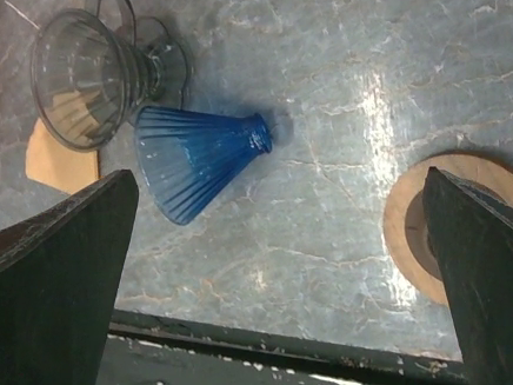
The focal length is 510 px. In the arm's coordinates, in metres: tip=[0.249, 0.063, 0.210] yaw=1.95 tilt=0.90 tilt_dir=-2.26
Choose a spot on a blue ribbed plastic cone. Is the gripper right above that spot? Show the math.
Blue ribbed plastic cone: pixel (198, 147)
Going straight down, the gripper lands at: (446, 112)
Offset right in the image ≈ -0.157 m
Offset up in the image ≈ -0.027 m
Image right, in the arm's axes = (cos(yaw), sin(yaw)) = (cos(1.95), sin(1.95)) = (-0.370, 0.929)
Image up, in the arm's axes = (-sin(yaw), cos(yaw)) = (-0.929, -0.370)
Move = offset right · image right + offset up · image up = -0.157 · (-0.370, 0.929) + (-0.027) · (-0.929, -0.370) = (0.083, -0.136) m
Goal = tip + move = (0.249, 0.063) + (0.083, -0.136) = (0.332, -0.073) m
Distance to move = √(0.083² + (-0.136)²) = 0.159 m
Lined up (within 0.02 m)? 0.159 ≥ 0.02, so no
